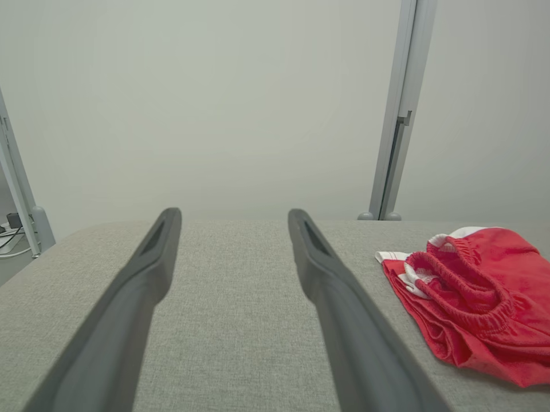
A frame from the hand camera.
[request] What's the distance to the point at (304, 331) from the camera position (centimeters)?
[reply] The depth is 26.1cm.
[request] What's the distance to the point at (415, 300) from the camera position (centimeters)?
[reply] The depth is 28.2cm.
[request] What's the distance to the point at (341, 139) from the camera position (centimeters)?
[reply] The depth is 70.2cm.
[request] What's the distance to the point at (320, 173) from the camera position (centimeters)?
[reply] The depth is 73.7cm.
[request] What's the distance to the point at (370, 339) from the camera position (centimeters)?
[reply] The depth is 6.4cm.
